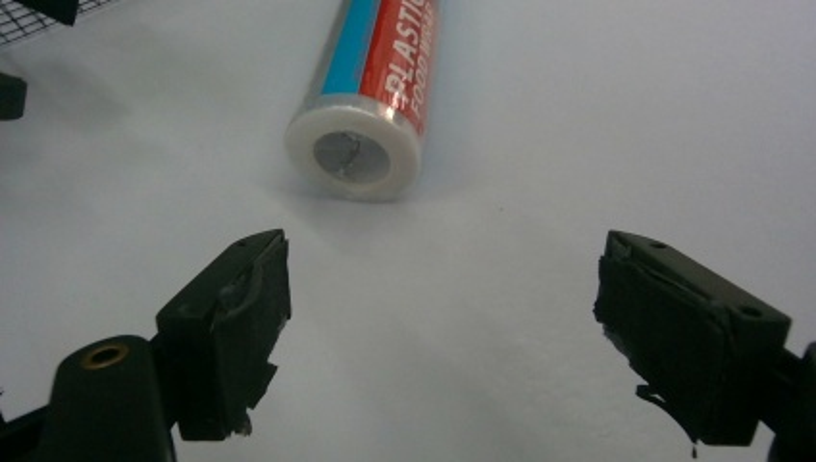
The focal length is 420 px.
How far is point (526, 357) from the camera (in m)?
0.168
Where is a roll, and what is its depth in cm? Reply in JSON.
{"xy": [355, 133], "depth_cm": 17.9}
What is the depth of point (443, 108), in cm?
24.5
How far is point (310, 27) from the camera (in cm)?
28.9
